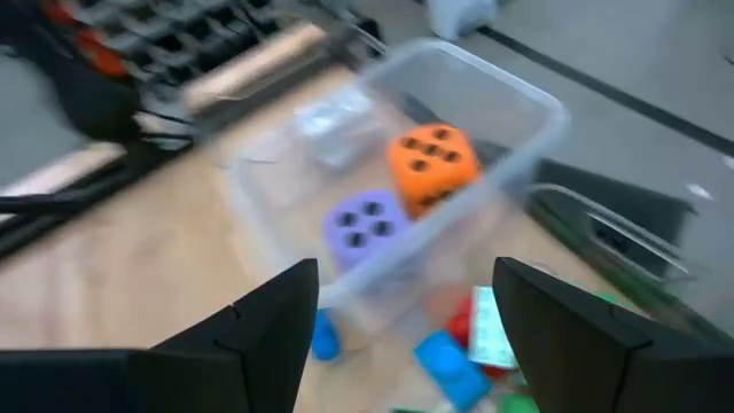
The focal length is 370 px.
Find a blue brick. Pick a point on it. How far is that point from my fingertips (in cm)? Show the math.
Where the fingertips would meet: at (405, 271), depth: about 10.9 cm
Blue brick: at (465, 384), depth: about 28.5 cm
Ahead = object depth - fingertip depth = 28.5 - 10.9 = 17.6 cm
Right of the fingertips: about 6.3 cm
Down from the fingertips: about 11.7 cm
Distance = sqrt(ahead^2 + right^2 + down^2) = sqrt(17.6^2 + 6.3^2 + 11.7^2) = 22.1 cm
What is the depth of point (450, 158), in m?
0.37
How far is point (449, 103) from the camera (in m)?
0.43
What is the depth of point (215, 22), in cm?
73.3
